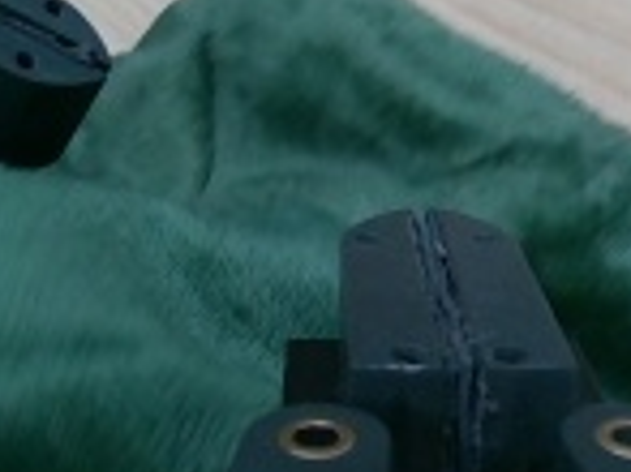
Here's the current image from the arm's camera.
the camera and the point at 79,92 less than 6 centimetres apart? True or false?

false

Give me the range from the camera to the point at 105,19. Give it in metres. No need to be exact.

0.28 metres

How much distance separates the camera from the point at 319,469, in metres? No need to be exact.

0.07 metres

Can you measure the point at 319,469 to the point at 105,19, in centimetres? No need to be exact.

23 centimetres

